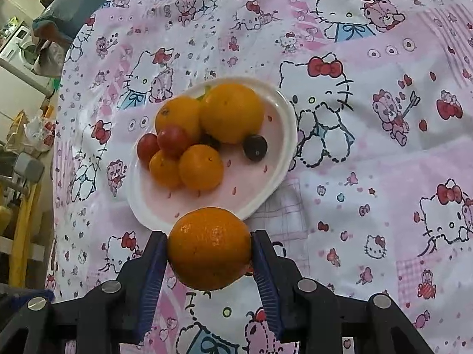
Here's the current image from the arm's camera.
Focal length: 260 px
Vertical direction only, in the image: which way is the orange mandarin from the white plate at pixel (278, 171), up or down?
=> Down.
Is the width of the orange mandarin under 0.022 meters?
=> No.
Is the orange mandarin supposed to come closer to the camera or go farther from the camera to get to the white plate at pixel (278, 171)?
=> Farther.
